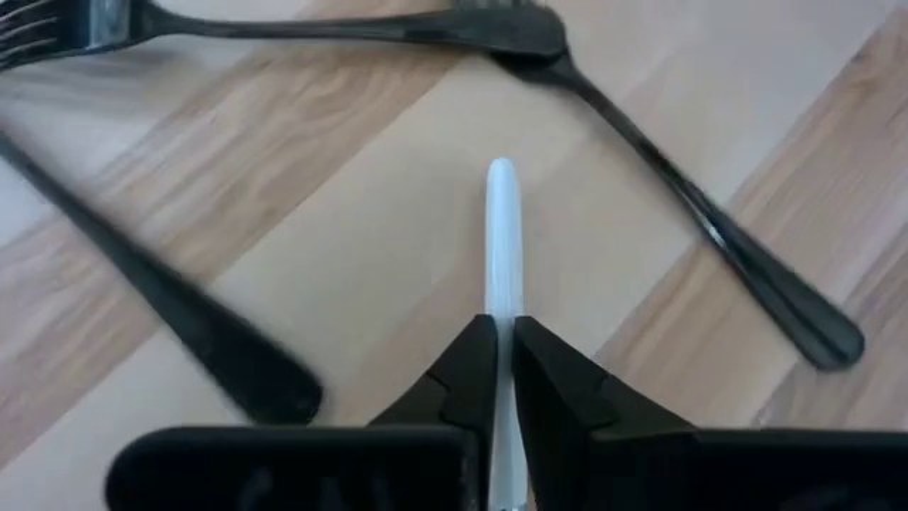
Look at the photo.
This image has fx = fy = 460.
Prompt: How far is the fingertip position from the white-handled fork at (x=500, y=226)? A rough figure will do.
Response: My estimate: 3 centimetres.

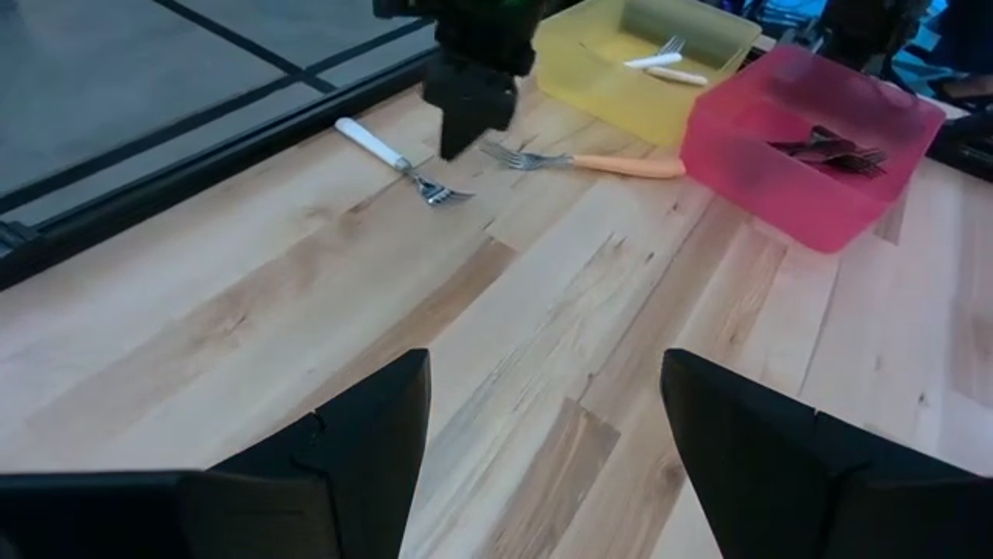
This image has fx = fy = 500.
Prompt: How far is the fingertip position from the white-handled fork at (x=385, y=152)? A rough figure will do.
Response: My estimate: 38 centimetres.

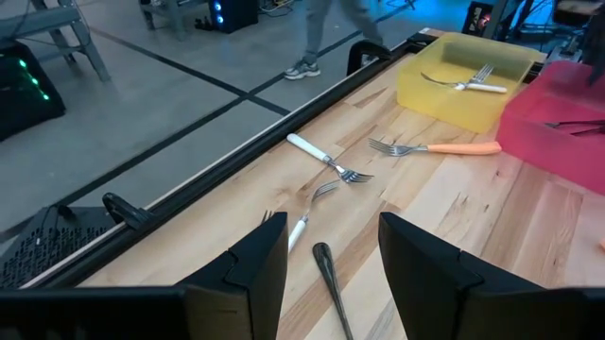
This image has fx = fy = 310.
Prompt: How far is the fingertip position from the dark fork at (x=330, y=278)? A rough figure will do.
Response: My estimate: 24 centimetres.

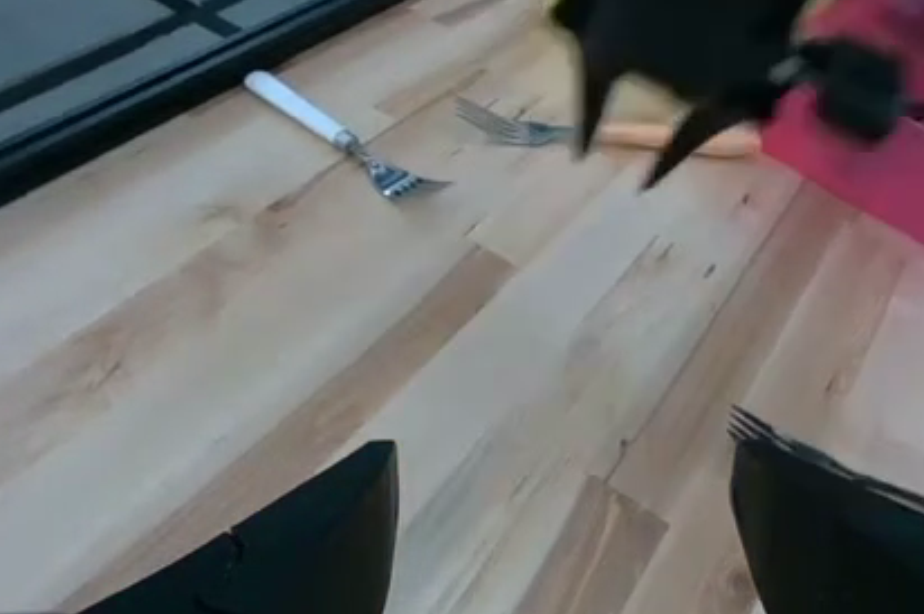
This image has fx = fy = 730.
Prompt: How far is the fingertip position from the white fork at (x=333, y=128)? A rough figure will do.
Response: My estimate: 38 centimetres.

